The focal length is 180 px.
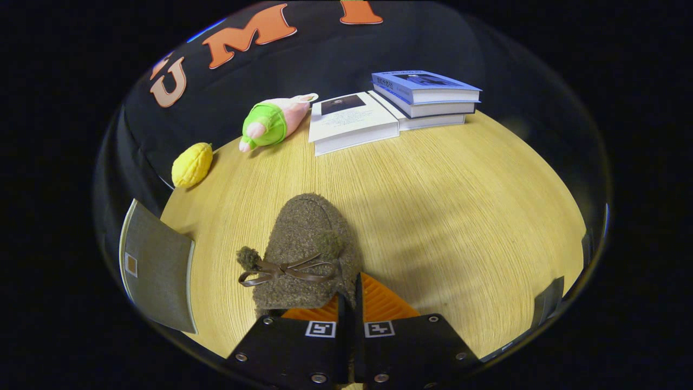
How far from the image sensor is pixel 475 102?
22.0 centimetres

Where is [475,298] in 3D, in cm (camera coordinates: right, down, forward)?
(12.3, 10.9, 11.7)

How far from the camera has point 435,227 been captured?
0.178 metres

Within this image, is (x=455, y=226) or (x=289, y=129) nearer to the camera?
(x=455, y=226)

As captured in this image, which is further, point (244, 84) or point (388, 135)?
point (244, 84)

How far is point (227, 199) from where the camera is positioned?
0.303 metres

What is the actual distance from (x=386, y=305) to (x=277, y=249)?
0.100m

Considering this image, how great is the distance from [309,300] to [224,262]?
0.675ft

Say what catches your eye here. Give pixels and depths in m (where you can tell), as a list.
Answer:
- pale wooden tabletop [460,216]: 0.177 m
- yellow plush toy [191,164]
- green-and-pink plush toy [273,123]: 0.313 m

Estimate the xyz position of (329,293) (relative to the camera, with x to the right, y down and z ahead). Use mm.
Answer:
(-14, 69, 103)

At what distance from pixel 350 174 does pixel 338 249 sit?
0.153m

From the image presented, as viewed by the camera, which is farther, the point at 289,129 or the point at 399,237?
the point at 289,129

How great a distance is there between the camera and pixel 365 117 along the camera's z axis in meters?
0.298

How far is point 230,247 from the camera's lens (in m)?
0.222

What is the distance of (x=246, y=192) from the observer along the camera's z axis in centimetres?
29.8

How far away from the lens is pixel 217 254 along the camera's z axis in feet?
0.719

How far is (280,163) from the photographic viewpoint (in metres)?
0.322

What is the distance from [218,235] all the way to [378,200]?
0.280m
